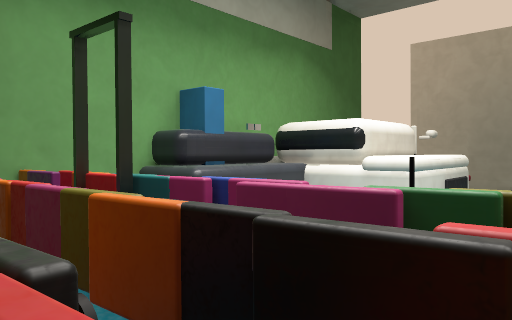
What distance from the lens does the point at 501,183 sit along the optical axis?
35.356ft

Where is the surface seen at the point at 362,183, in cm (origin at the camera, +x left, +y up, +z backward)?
(-137.7, -30.4, -543.5)

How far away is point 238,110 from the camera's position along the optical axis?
6.509 meters

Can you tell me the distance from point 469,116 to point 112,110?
9755mm

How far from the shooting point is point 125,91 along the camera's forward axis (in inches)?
110.40

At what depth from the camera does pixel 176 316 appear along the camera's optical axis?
3.905 ft

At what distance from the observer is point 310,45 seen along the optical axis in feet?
26.302

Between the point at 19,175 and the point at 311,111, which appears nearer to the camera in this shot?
the point at 19,175

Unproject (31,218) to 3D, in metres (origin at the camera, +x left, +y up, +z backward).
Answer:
(1.056, -0.275, -1.977)

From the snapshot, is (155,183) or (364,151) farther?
(364,151)

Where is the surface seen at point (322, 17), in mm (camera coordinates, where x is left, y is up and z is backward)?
(-1316, 2820, -8318)

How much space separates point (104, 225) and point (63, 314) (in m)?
1.128

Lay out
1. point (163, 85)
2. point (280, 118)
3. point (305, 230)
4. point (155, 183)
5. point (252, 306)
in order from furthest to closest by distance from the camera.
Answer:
point (280, 118)
point (163, 85)
point (155, 183)
point (252, 306)
point (305, 230)

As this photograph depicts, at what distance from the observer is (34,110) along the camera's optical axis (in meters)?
4.239

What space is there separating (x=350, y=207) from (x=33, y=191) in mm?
1441

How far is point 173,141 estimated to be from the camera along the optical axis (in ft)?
16.508

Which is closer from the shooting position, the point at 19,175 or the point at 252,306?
the point at 252,306

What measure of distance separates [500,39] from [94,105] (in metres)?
10.356

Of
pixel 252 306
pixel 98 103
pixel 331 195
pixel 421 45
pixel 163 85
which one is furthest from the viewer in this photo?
pixel 421 45

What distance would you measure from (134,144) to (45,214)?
10.869 ft

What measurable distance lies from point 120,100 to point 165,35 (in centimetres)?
296.1

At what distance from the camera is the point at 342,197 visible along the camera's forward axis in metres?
1.696

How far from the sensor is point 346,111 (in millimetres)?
9084
